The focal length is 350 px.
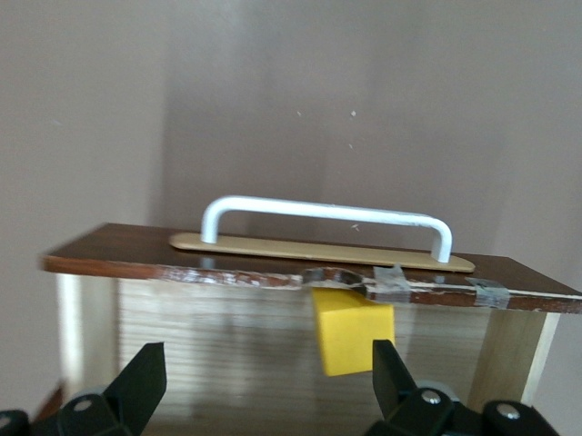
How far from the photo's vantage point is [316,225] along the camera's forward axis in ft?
1.259

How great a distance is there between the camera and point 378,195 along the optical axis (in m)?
0.380

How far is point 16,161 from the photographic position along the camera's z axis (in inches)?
13.53

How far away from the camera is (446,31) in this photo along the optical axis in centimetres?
33.8

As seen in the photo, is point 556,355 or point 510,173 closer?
point 510,173

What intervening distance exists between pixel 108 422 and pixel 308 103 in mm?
313

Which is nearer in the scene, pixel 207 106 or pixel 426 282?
pixel 426 282

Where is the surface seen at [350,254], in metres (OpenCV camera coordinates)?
(0.038, 0.023, 0.233)

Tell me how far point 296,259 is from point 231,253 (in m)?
0.041

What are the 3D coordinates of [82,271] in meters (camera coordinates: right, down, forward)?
(-0.110, 0.027, 0.182)

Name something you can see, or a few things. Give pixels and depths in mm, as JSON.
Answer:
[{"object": "handle", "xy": [326, 211], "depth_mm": 227}, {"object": "block", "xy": [353, 329], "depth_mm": 224}]

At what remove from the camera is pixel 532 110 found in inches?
14.40

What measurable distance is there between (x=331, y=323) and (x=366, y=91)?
237 mm

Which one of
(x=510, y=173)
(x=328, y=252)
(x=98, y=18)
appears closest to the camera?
(x=328, y=252)

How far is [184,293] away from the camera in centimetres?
26.3

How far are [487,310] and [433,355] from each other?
5.8cm

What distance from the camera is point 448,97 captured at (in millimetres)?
356

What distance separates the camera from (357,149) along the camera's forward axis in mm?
364
